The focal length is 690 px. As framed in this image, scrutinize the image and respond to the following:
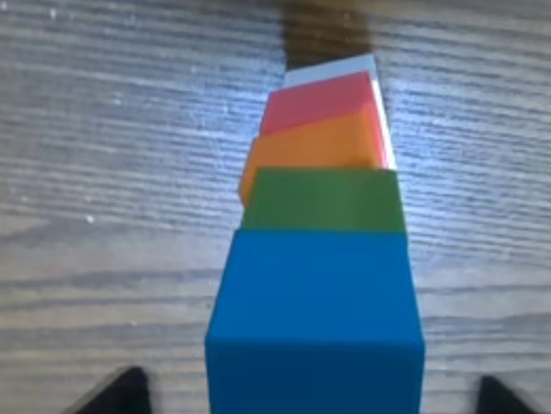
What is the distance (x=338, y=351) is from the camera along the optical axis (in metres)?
0.079

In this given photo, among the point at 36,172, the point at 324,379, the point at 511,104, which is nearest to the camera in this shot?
the point at 324,379

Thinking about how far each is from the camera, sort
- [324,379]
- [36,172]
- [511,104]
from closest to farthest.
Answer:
[324,379] → [511,104] → [36,172]

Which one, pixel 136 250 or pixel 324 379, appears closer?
pixel 324 379

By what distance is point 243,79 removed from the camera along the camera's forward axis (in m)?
0.199

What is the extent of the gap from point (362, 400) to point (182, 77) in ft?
0.451

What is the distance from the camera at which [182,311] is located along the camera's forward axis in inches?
9.27

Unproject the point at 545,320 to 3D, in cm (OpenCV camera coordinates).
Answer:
(9.0, 3.8, 22.7)

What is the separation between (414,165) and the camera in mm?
206

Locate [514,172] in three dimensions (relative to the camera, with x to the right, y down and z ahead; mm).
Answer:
(72, -11, 204)

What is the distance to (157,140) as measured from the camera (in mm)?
209

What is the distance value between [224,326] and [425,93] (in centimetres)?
13.5

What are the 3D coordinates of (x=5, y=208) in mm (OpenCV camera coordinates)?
(-85, 0, 223)

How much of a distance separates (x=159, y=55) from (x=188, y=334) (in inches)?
3.81

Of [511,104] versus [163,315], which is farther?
[163,315]

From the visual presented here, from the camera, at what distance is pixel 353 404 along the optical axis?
0.082 metres

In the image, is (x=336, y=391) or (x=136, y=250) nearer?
(x=336, y=391)

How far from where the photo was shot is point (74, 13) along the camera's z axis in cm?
19.4

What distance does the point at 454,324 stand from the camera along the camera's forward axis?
0.230 m

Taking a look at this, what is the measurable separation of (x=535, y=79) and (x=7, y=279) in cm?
17.9

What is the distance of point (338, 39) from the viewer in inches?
7.53

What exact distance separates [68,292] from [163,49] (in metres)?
0.091

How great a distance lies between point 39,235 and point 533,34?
162 mm
